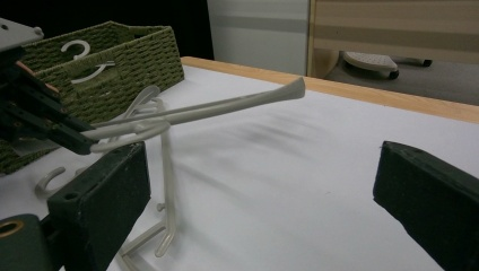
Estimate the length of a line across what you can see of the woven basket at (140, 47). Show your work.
Real size ≈ 24.7 cm
Edges: (55, 85), (177, 51)
Apparent size = sqrt((177 - 55)^2 + (85 - 51)^2) = 127 px
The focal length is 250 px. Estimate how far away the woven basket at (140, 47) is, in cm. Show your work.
Depth = focal length * real size / apparent size = 250 * 24.7 / 127 = 48.6 cm
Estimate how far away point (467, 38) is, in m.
1.067
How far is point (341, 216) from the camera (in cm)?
25.4
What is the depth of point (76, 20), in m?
1.078
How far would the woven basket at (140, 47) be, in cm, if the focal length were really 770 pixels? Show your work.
Depth = focal length * real size / apparent size = 770 * 24.7 / 127 = 149.8 cm
